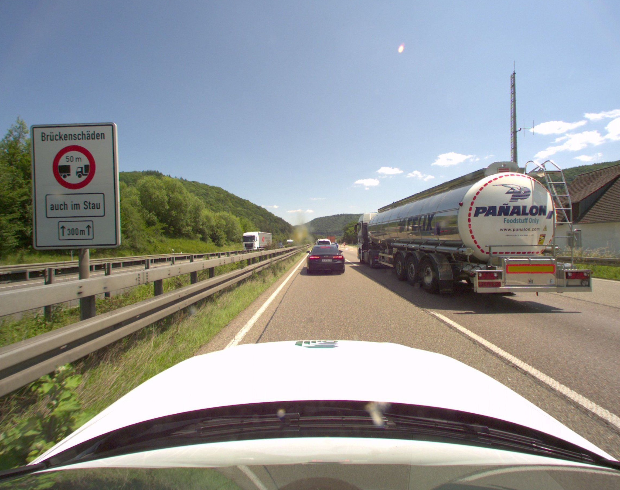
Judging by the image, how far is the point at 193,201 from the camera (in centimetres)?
5336

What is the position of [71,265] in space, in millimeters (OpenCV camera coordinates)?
(-19089, 1665, 21263)

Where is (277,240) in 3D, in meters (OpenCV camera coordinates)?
(-2.75, -0.41, 22.43)

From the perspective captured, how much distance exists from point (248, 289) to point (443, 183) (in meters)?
6.84

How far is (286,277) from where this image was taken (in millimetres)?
11737

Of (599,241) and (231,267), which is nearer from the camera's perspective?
(231,267)

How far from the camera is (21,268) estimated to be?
17.4m

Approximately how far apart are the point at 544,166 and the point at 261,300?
7726mm

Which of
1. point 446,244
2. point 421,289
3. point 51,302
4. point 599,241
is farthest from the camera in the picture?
point 599,241

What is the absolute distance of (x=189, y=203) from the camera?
4781 centimetres

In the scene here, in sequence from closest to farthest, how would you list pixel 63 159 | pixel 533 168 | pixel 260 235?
1. pixel 63 159
2. pixel 533 168
3. pixel 260 235

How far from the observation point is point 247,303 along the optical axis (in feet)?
20.9

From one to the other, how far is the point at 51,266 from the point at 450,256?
84.8 feet

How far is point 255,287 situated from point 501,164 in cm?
725

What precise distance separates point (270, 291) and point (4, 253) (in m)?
25.4

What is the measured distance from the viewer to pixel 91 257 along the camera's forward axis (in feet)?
92.0

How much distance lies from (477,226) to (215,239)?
67028mm

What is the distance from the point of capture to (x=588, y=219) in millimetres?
17422

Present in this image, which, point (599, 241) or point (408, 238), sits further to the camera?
point (599, 241)

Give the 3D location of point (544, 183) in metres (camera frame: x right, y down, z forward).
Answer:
(5.11, -1.33, 5.62)

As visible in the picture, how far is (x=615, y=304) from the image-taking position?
599 cm

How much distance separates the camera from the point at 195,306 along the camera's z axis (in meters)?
5.76

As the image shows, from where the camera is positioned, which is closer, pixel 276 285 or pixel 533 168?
pixel 533 168
